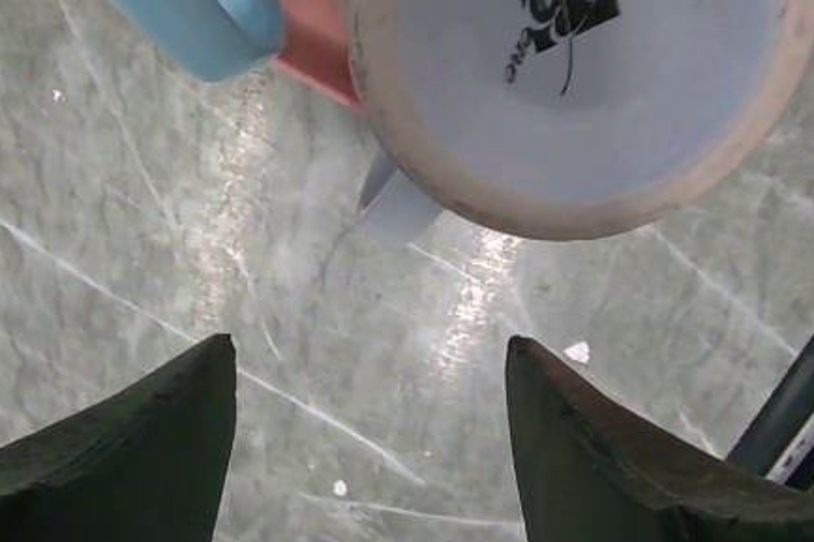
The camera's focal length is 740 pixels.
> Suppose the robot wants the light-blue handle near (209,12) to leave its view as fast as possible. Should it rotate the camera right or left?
right
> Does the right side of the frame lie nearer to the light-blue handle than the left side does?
no
